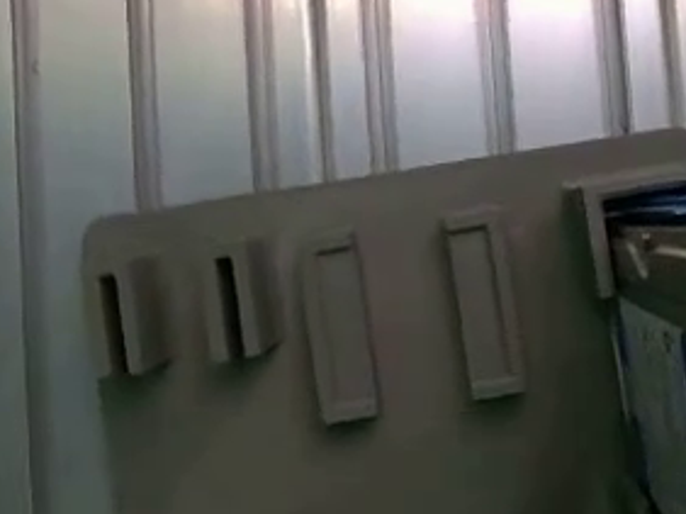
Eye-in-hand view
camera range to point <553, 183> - 31 centimetres
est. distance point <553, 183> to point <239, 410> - 12 centimetres
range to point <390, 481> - 32 centimetres
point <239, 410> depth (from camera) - 33 centimetres
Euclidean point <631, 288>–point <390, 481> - 11 centimetres
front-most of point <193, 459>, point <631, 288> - point <631, 288>
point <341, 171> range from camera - 32 centimetres
